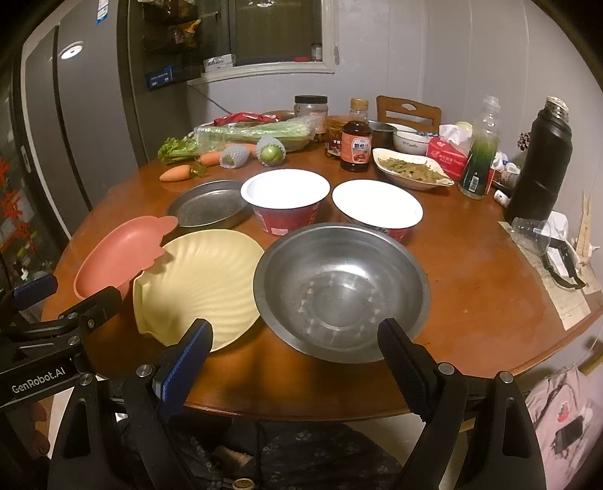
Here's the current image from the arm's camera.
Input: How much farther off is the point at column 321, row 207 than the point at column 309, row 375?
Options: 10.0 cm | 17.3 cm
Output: 17.3 cm
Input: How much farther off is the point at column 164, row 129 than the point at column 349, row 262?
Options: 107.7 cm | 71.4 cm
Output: 71.4 cm
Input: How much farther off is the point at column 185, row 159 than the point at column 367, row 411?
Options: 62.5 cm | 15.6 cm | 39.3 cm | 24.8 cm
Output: 39.3 cm
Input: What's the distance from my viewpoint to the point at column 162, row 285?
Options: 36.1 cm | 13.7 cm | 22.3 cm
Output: 22.3 cm
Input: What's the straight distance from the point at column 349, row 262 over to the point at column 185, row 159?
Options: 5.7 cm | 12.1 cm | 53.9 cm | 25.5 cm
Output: 53.9 cm
